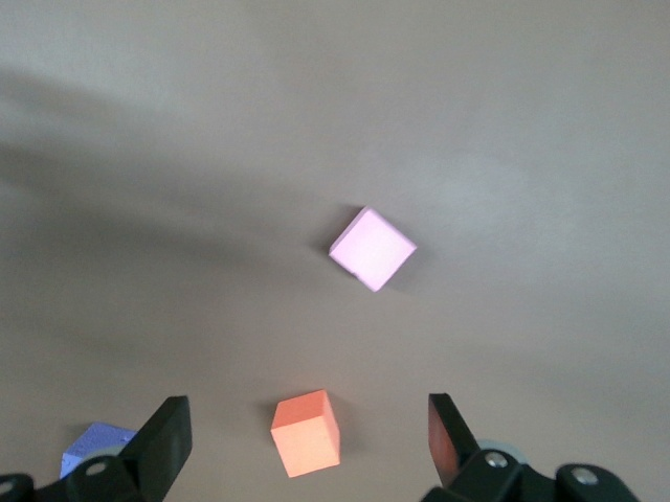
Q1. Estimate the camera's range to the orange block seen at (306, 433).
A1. 43.5 centimeters or so.

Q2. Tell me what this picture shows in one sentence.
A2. The picture shows a black two-fingered gripper over a grey surface with a pinkish-purple block, an orange block and a blue block on it.

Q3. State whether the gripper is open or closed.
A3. The gripper is open.

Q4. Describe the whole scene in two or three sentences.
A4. Three small blocks sit on a plain grey surface: a pinkish-purple one near the middle, an orange one below it, and a blue one at the lower left, partly hidden by a gripper finger. Two black gripper fingers reach in from the bottom corners. Soft shadows fall across the left side of the surface.

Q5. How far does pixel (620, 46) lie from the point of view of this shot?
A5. I'd say 42.5 centimeters.

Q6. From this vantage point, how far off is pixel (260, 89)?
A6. Estimated at 43.7 centimeters.

